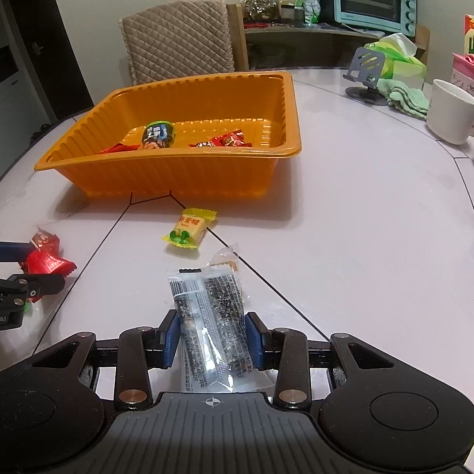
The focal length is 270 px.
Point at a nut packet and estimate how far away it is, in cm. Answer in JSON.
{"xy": [187, 232], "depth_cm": 22.5}
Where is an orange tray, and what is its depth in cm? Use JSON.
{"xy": [205, 107], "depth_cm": 35.5}
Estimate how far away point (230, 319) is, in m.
0.138
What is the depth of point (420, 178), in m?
0.245
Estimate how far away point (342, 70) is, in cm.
49.2
